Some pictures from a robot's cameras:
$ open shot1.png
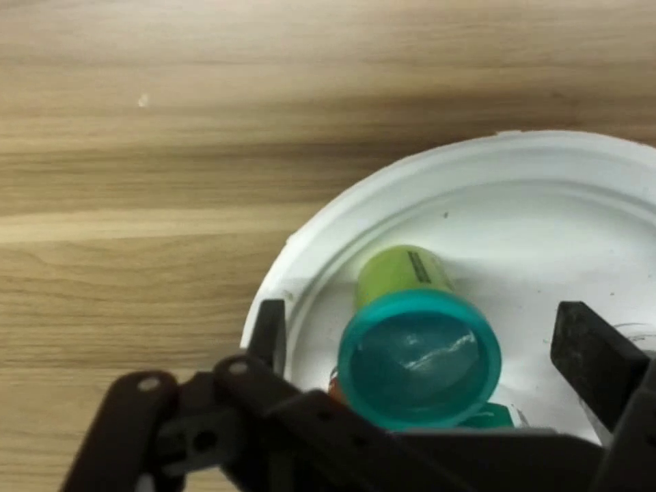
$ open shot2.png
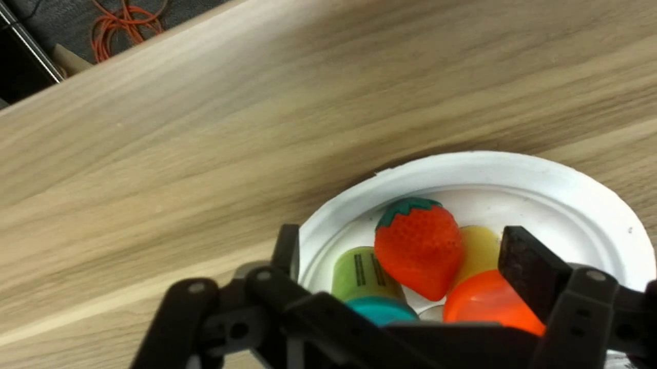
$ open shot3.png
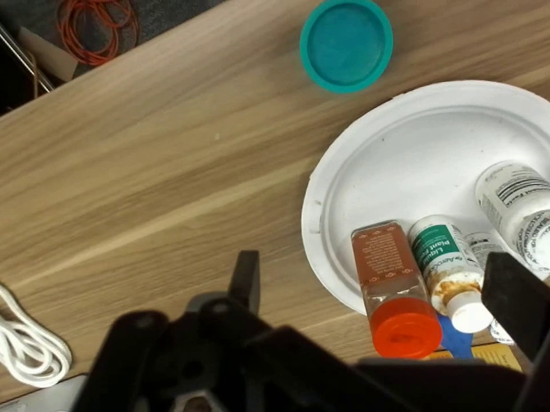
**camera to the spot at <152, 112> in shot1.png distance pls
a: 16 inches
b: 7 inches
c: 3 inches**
b

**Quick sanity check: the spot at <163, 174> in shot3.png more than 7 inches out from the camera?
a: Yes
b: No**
a

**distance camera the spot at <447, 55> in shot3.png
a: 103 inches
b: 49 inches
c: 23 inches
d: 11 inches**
d

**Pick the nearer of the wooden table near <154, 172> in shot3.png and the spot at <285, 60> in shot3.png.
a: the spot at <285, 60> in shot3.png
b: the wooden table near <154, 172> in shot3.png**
a

